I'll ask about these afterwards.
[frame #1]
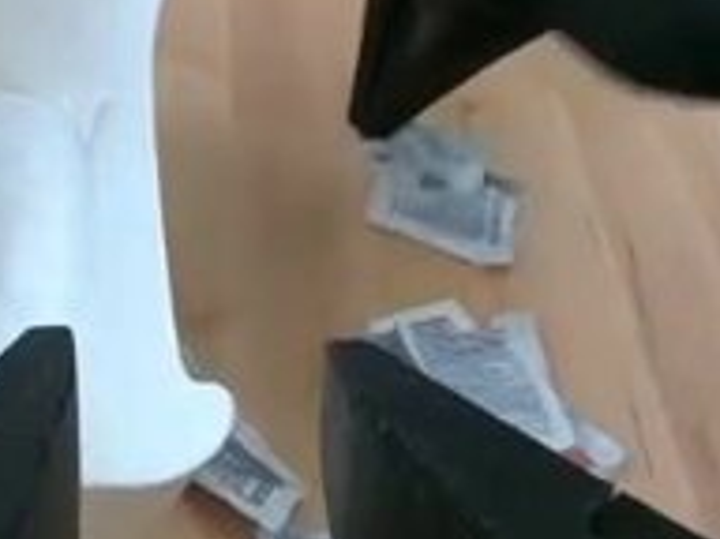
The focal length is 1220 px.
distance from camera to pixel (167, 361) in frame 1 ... 0.259m.
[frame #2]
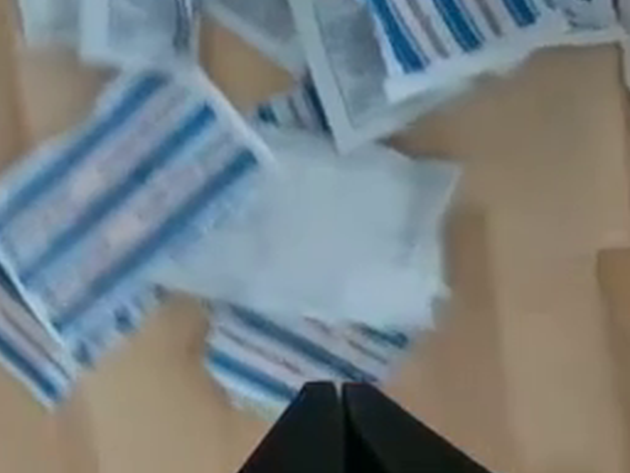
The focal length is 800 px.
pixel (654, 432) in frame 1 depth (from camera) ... 0.394m.
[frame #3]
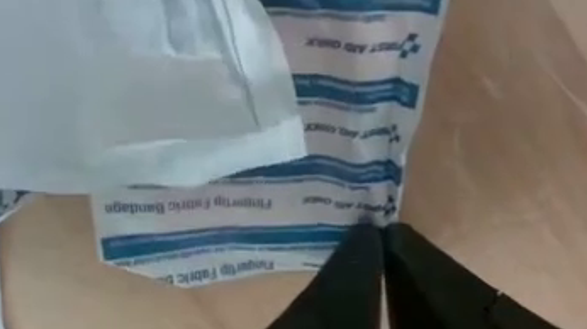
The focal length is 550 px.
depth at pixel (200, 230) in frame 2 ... 0.245m.
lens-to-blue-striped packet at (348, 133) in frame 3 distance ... 0.099m.
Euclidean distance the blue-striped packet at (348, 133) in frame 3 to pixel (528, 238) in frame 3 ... 0.039m.
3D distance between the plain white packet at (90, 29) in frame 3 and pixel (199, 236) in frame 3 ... 0.043m.
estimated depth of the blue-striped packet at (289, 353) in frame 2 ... 0.248m.
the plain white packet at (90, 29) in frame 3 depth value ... 0.097m.
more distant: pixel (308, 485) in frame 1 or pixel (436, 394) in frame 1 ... Pixel (308, 485) in frame 1.
